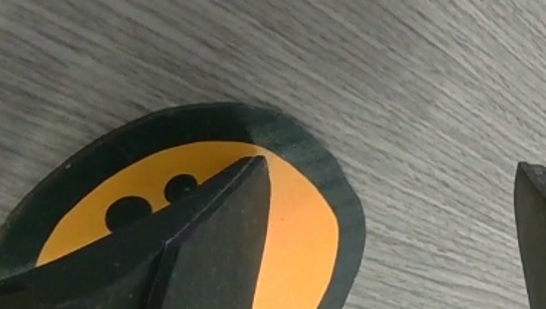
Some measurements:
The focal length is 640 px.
hey which is further back, the spot at column 65, row 306 or the spot at column 254, row 173
Answer: I think the spot at column 254, row 173.
Tell me the distance from the camera to the spot at column 5, row 113. [inches] Round it.
Answer: It's roughly 5 inches from the lens.
Work out how far the spot at column 191, row 27 is from the camera's viewpoint. [inches] Round it.
Answer: Around 6 inches.
What's the depth of the spot at column 106, row 160 in this frame, in inches? Round it.
Answer: It's roughly 6 inches from the lens.
What's the camera's distance to the spot at column 37, row 133, in inches? Round it.
Answer: I'd estimate 5 inches.
I want to know how far the spot at column 37, row 133 is from the spot at column 65, row 306. [inches] Round it.
Answer: I get 3 inches.
